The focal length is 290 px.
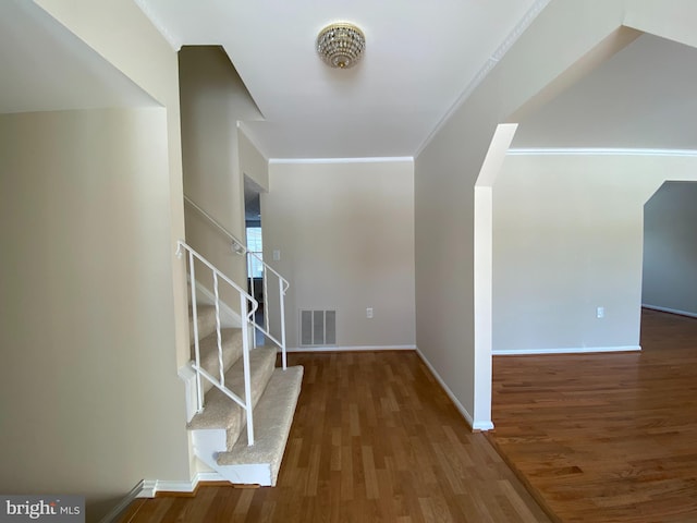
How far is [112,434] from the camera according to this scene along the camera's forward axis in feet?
4.90

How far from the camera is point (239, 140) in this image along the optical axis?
248 centimetres

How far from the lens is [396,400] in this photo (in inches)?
96.3

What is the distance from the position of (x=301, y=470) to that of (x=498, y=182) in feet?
10.9

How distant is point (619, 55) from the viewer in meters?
1.55

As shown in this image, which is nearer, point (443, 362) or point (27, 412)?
point (27, 412)

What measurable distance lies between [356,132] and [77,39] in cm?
203

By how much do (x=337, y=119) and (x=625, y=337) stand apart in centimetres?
411

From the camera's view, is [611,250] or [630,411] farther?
[611,250]

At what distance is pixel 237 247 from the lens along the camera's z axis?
8.00 ft

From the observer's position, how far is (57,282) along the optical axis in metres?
1.44

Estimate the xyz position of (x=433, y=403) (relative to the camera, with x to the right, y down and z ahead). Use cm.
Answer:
(71, 118, 238)

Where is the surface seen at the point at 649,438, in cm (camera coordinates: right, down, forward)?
(199, 117, 189)

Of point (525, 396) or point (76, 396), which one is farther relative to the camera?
point (525, 396)

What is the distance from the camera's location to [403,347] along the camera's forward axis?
3648 millimetres

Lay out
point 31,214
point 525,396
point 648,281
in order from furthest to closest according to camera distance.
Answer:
point 648,281 > point 525,396 > point 31,214

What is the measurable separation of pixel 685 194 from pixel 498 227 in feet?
14.4

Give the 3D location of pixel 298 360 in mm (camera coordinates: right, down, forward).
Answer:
(-586, 1165, 3387)

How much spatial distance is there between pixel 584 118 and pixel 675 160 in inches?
85.4

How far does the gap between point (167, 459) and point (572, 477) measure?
2188 millimetres

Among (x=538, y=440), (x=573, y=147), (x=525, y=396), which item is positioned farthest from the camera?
(x=573, y=147)

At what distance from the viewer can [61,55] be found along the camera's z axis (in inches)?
41.1

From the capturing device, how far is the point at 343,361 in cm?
334
